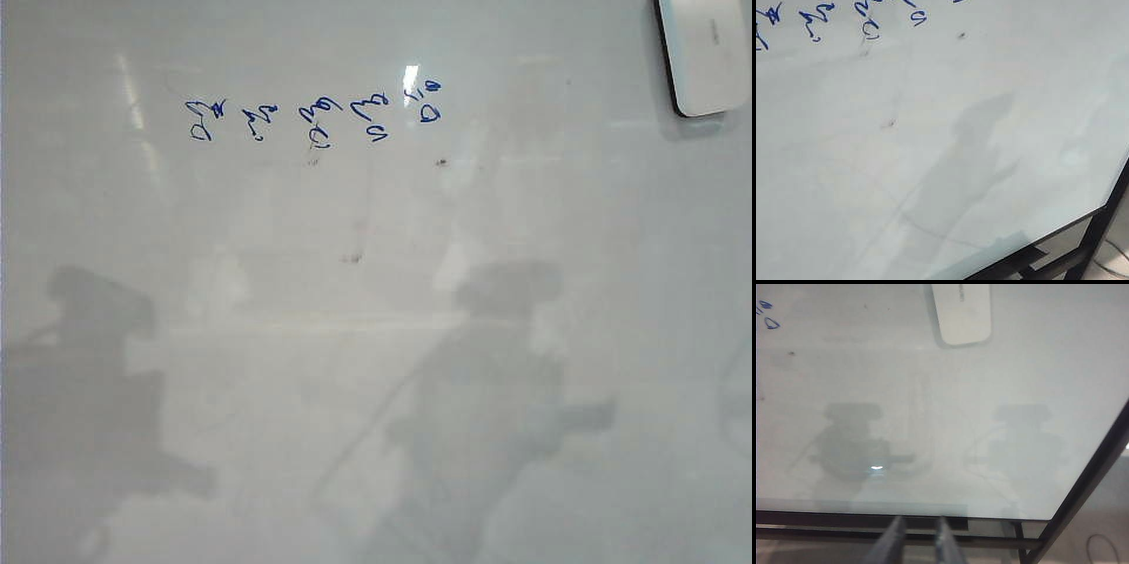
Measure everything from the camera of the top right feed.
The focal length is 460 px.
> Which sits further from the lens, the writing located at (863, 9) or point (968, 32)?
point (968, 32)
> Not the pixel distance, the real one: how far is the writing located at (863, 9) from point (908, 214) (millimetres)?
I get 285 mm.
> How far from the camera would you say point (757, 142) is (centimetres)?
40.4 cm or so.
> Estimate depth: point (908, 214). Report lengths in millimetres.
The depth is 597 mm.
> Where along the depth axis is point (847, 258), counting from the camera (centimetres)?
The depth is 56.2 cm.
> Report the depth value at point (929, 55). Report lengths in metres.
0.484 m or so.
